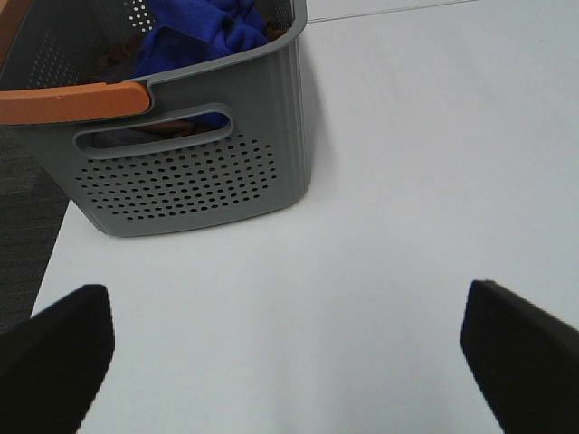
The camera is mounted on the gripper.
What depth would a depth sensor at the camera report for pixel column 503, row 269?
0.392 meters
Need the closer of the orange handle at column 73, row 102 and the grey perforated basket at column 180, row 180 to the camera.
the orange handle
The towel at column 203, row 31 and pixel column 130, row 23: which is further from the camera?
pixel column 130, row 23
Depth to pixel column 332, row 136, please.
0.526 meters
how far is the orange handle at column 73, row 102 from pixel column 503, row 269 in real life
0.367 meters
